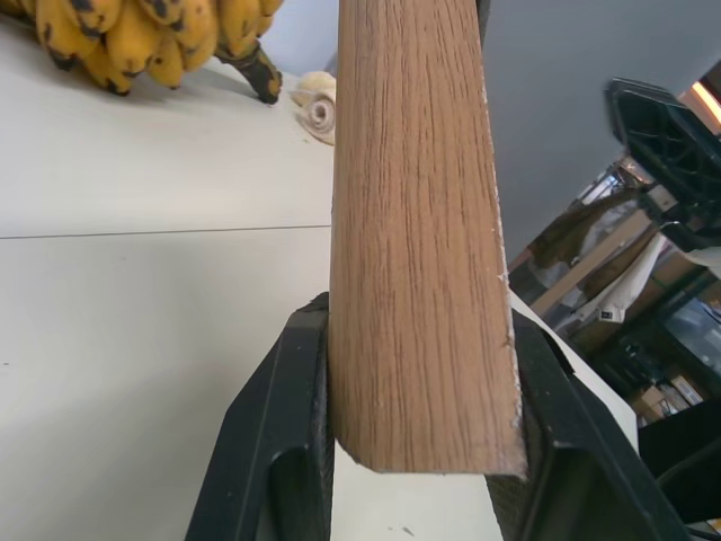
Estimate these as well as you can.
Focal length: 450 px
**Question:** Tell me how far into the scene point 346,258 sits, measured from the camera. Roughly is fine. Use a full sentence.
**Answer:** From the viewpoint of this photo, point 346,258 is 8 centimetres away.

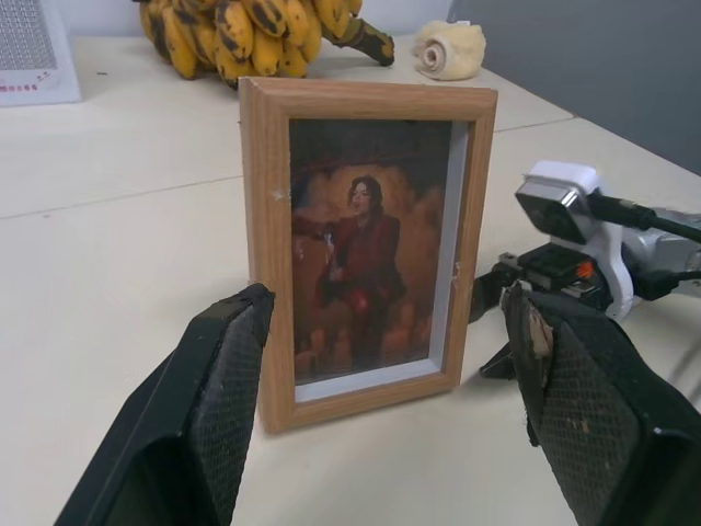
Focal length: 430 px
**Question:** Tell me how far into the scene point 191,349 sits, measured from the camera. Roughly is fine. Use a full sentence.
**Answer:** From the viewpoint of this photo, point 191,349 is 7 centimetres away.

